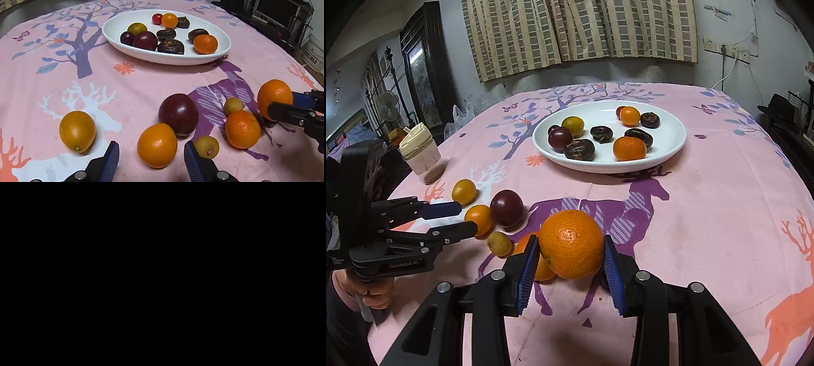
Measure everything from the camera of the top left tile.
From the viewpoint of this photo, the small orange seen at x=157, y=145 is 124 mm away.
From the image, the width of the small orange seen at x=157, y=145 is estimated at 36 mm.
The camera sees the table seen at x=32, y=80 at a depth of 206 mm.
